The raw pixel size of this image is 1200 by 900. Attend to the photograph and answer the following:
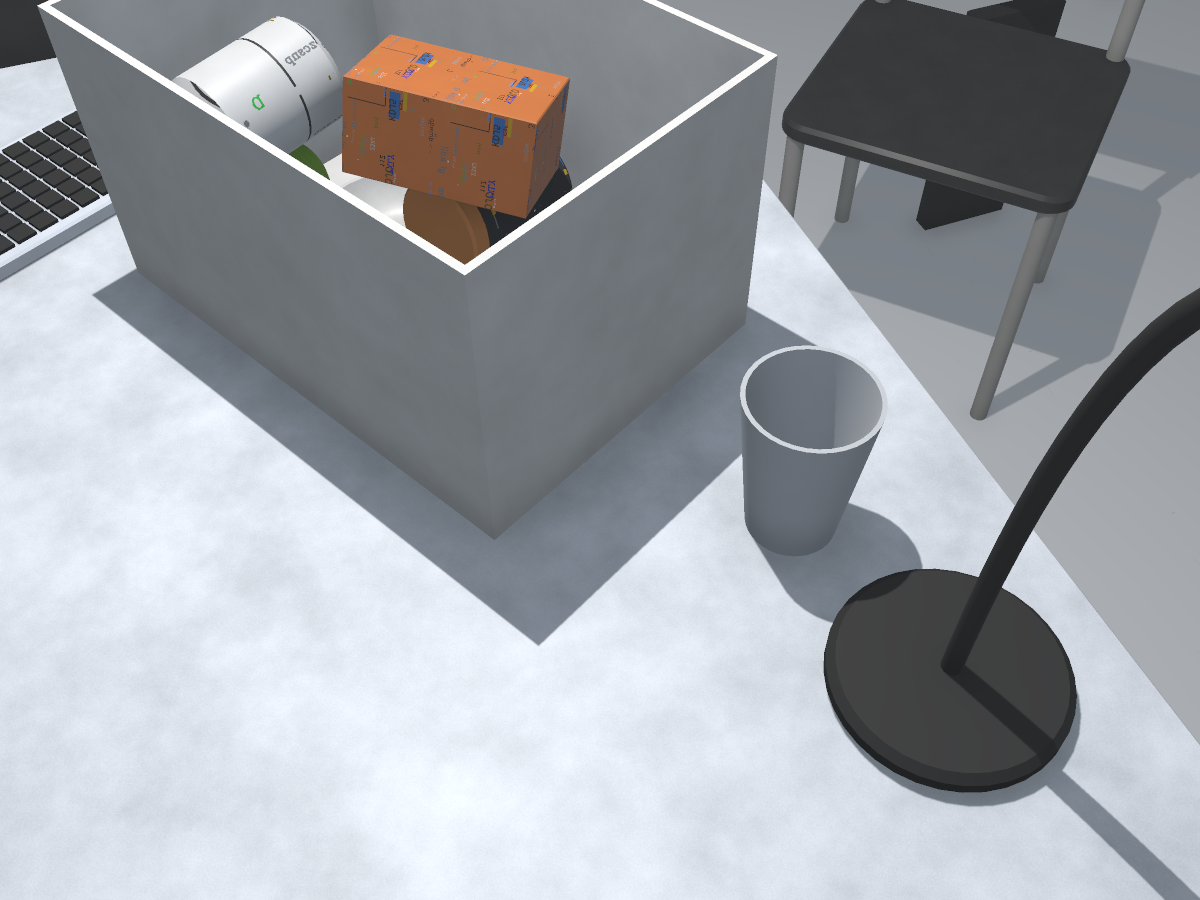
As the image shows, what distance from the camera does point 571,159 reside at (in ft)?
3.00

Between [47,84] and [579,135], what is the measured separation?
53.0cm

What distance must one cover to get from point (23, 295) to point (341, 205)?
0.40m

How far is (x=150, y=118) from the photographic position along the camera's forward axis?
2.469 ft

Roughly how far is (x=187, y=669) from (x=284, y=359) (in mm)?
226

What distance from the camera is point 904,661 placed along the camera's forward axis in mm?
696

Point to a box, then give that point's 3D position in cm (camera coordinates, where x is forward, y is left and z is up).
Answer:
[453, 124], at (76.9, 9.1, 20.3)

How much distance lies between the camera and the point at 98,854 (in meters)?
0.64

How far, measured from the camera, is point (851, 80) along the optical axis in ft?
6.19

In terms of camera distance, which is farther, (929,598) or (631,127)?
(631,127)

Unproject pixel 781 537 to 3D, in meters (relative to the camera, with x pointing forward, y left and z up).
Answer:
(0.750, -0.110, -0.053)

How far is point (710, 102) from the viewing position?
2.298 ft

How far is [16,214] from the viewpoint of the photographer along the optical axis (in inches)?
37.78

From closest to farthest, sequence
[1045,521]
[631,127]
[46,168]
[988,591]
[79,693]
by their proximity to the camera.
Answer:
[988,591], [79,693], [631,127], [46,168], [1045,521]

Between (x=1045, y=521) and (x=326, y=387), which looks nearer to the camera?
(x=326, y=387)

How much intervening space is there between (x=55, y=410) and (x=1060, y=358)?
1.76m

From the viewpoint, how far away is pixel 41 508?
0.79m

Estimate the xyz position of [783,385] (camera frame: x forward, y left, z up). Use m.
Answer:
(0.739, -0.110, 0.039)
